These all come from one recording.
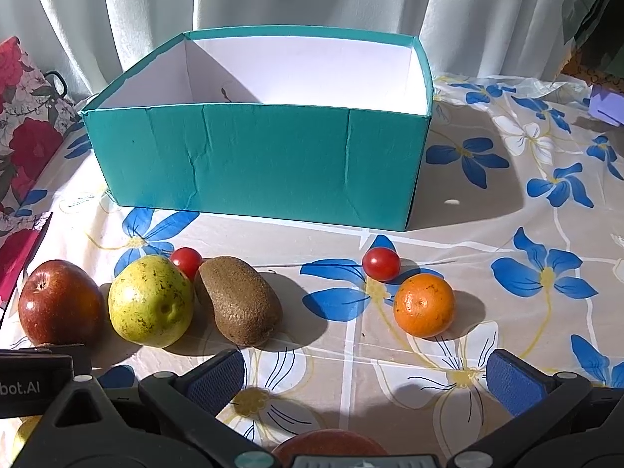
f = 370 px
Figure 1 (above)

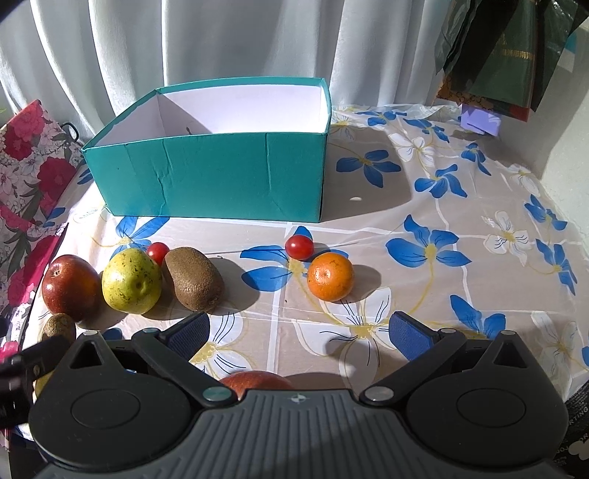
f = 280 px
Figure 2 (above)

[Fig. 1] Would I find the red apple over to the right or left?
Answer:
left
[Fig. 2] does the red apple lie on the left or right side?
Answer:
left
